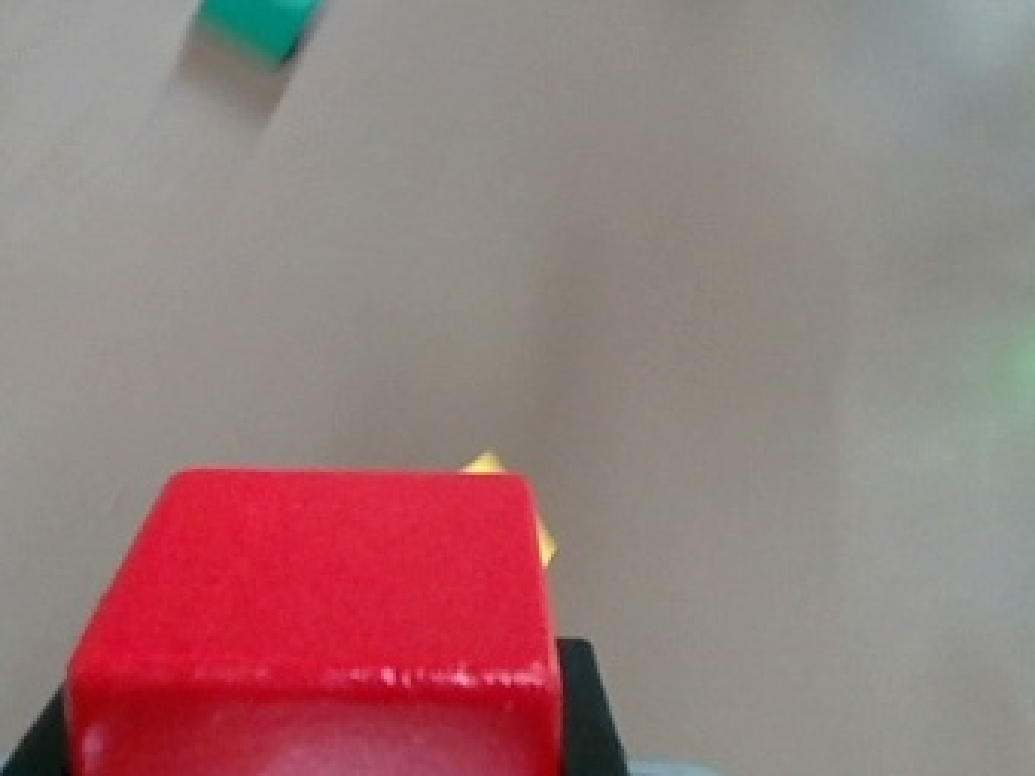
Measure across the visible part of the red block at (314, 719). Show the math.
Actual size: about 5.1 cm
Endpoints: (68, 719), (561, 719)
Size in the image = 561 - 68 = 493 px
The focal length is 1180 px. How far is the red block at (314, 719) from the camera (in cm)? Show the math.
Distance from the camera = focal length * actual size / size in the image = 1180 * 5.1 / 493 = 12.2 cm
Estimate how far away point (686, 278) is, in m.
0.687
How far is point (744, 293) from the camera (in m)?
0.705
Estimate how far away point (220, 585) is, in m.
0.137
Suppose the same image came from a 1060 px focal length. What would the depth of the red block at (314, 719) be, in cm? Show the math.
Distance from the camera = focal length * actual size / size in the image = 1060 * 5.1 / 493 = 11.0 cm
